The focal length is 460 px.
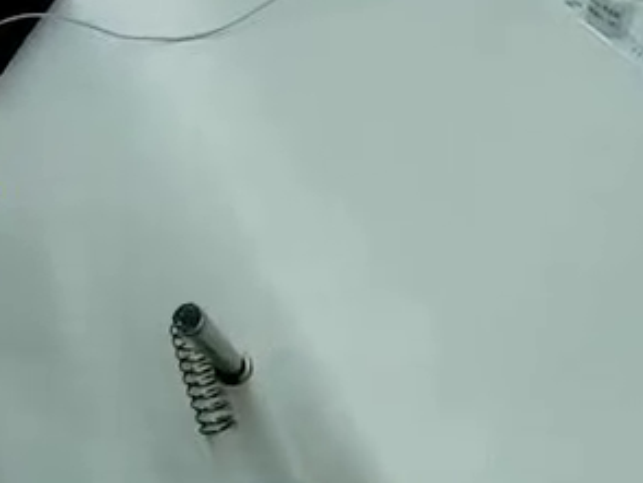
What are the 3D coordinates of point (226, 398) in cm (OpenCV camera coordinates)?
(-4.1, 6.7, 18.7)

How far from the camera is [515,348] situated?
0.187m

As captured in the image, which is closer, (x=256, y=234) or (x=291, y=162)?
(x=256, y=234)

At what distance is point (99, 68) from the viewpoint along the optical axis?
1.130 feet

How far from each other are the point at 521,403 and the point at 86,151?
0.302 m

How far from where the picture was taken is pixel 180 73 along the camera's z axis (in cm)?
31.9

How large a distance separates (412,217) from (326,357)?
0.273 feet

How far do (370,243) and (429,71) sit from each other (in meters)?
0.144

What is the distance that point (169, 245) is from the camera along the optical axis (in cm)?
23.5

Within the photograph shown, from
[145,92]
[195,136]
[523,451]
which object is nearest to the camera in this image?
[523,451]

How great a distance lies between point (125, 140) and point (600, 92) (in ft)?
1.079

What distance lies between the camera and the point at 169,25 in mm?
366

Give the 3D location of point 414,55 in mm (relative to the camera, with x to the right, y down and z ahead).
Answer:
(64, -132, 302)

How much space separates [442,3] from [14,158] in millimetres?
366

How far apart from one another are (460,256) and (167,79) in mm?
245

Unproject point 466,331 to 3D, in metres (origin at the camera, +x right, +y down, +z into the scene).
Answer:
(0.064, 0.039, 0.194)

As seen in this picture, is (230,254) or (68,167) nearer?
(230,254)

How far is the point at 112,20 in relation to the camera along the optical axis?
1.294ft

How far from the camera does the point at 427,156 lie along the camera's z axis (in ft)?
0.819

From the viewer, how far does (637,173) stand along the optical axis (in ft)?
0.766

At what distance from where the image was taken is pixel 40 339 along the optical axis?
21.2 centimetres

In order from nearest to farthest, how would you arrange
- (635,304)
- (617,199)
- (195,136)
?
(635,304)
(617,199)
(195,136)

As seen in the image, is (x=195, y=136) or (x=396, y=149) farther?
(x=195, y=136)
